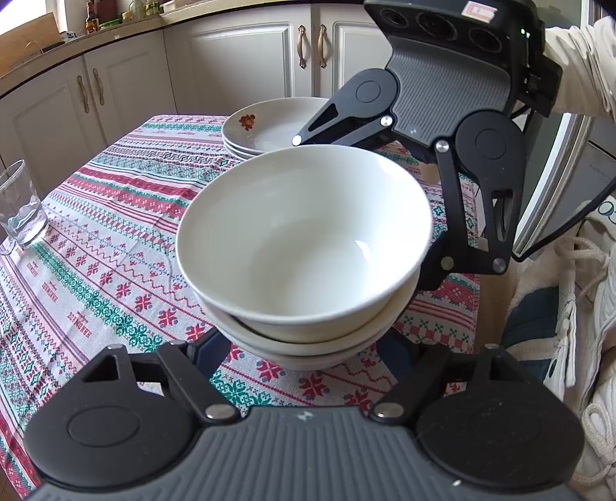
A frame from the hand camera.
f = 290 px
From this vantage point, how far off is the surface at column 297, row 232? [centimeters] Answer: 15.9 centimeters
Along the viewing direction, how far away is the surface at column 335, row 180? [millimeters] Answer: 153 millimeters
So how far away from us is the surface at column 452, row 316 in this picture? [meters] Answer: 0.183 meters
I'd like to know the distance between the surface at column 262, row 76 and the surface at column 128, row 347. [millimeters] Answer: 926 millimeters
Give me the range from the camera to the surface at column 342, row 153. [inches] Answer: 5.8 inches
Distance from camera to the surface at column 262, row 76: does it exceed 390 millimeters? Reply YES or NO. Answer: YES
